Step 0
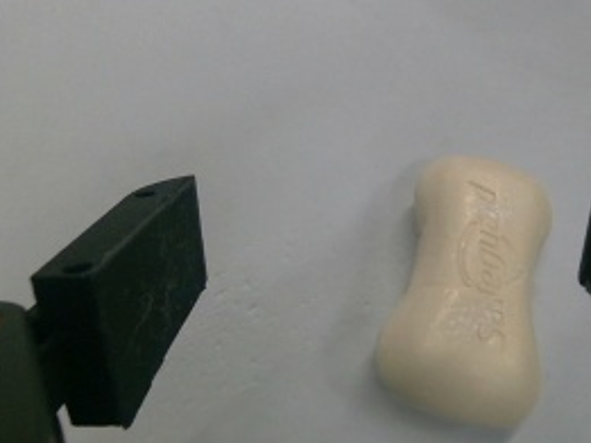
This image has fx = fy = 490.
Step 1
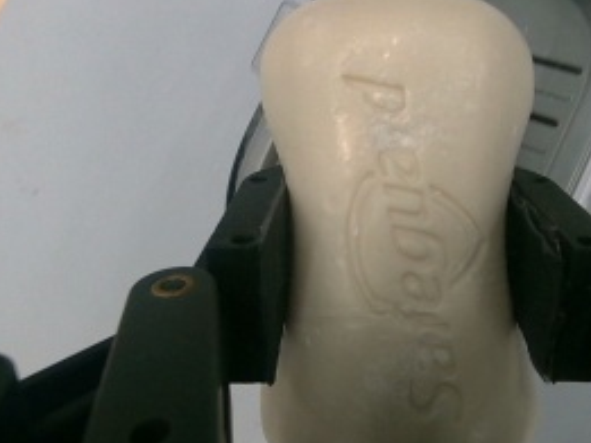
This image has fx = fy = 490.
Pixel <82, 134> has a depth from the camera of 213 mm.
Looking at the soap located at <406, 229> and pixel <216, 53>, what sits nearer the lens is the soap located at <406, 229>.
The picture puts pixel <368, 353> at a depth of 75 mm.
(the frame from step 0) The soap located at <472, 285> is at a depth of 144 mm.
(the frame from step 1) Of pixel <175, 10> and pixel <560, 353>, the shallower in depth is pixel <560, 353>.
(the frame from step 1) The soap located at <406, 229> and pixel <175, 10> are 172 mm apart.
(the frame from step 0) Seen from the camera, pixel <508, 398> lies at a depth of 133 mm.
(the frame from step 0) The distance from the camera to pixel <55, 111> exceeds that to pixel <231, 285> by 35 mm.
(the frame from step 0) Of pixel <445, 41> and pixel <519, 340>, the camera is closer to pixel <519, 340>.
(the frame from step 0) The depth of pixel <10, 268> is 178 mm.
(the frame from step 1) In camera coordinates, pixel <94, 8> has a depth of 217 mm.
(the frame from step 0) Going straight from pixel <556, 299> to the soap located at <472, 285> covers 55 mm.
